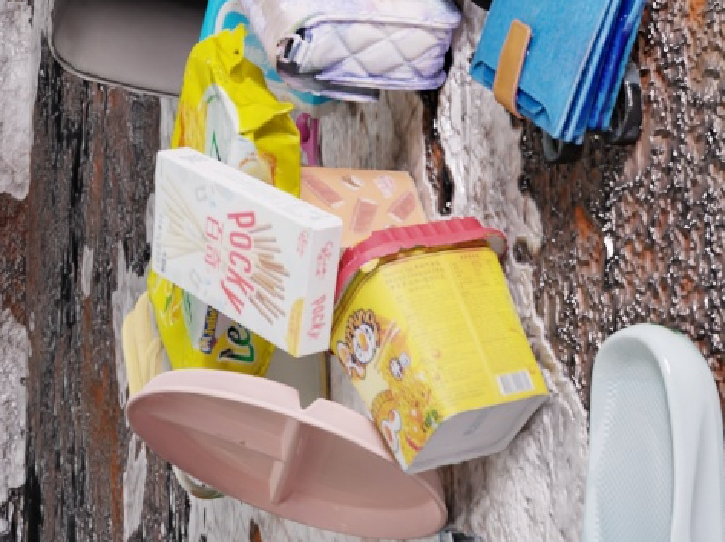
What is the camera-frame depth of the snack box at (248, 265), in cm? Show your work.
Edges: (152, 202), (335, 294)
Real size across the line of sight ≈ 12.7 cm
Size in the image = sqrt((335 - 152)^2 + (294 - 202)^2) = 205 px
Focal length ≈ 1410 px
Distance from the camera = focal length * real size / size in the image = 1410 * 12.7 / 205 = 87.4 cm
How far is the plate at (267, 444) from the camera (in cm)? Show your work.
Edges: (127, 401), (447, 517)
Real size across the line of sight ≈ 23.1 cm
Size in the image = sqrt((447 - 127)^2 + (517 - 401)^2) = 340 px
Distance from the camera = focal length * real size / size in the image = 1410 * 23.1 / 340 = 95.8 cm
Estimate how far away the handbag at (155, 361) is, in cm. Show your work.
Edges: (148, 292), (217, 498)
Real size across the line of sight ≈ 17.8 cm
Size in the image = sqrt((217 - 148)^2 + (498 - 292)^2) = 217 px
Distance from the camera = focal length * real size / size in the image = 1410 * 17.8 / 217 = 115.7 cm
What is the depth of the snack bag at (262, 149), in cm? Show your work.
Edges: (242, 25), (188, 368)
Real size across the line of sight ≈ 24.8 cm
Size in the image = sqrt((242 - 188)^2 + (368 - 25)^2) = 347 px
Distance from the camera = focal length * real size / size in the image = 1410 * 24.8 / 347 = 100.8 cm
